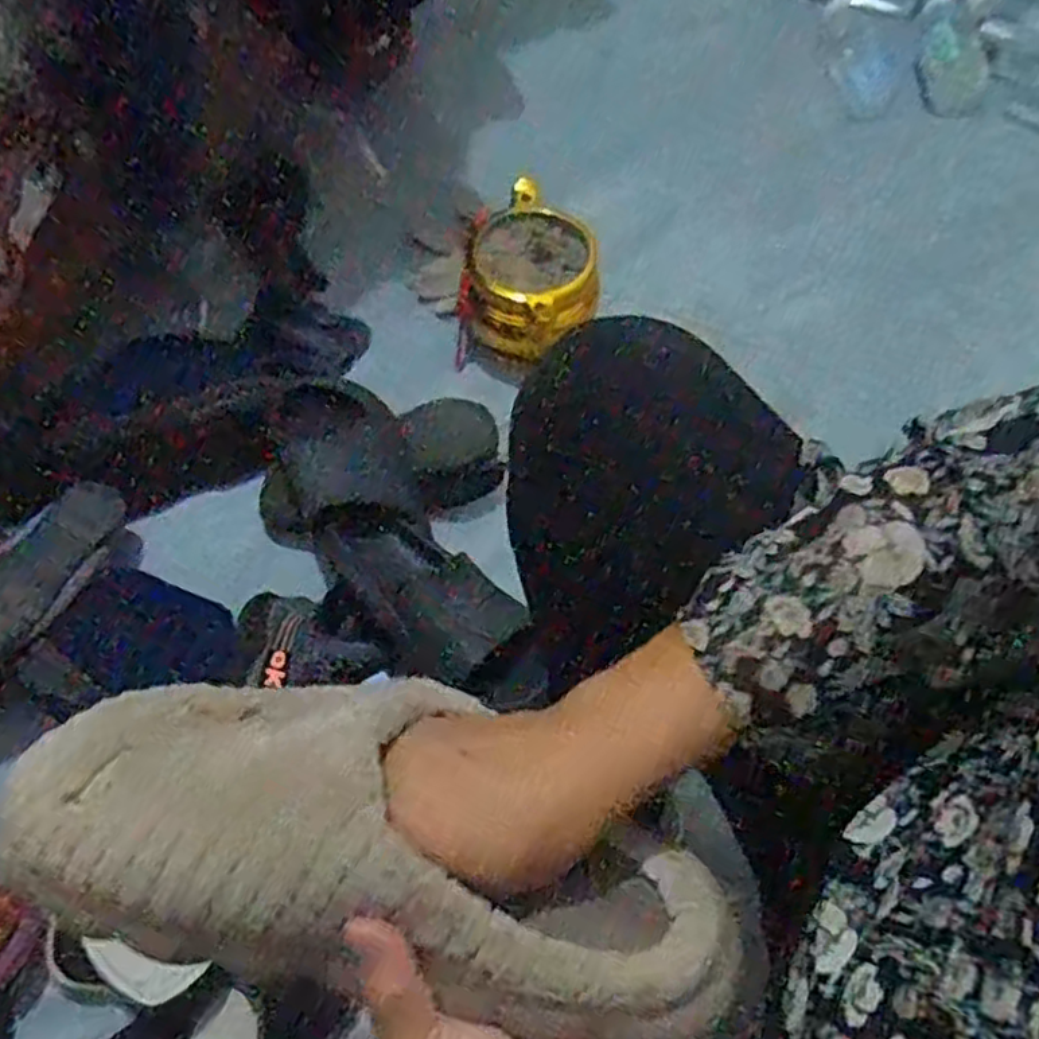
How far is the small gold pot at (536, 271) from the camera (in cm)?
89.7
